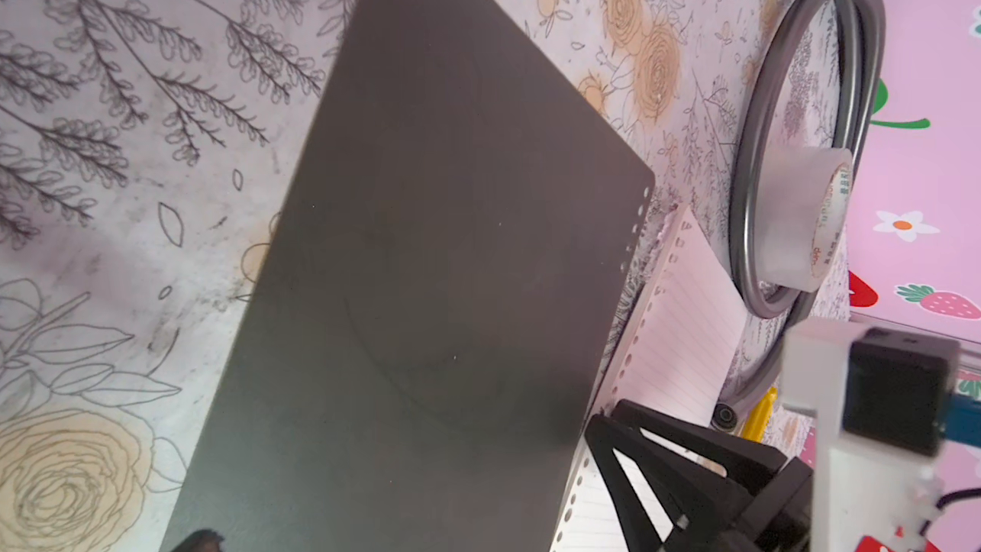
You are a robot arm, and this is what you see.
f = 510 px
### After giving the photo a quarter turn to the left, is the gripper above or below the lined page?
A: above
B: below
B

### Holding the lined page still, which way must the gripper be shifted, left or right as the camera sees it, to end up at the lined page?
A: left
B: right
B

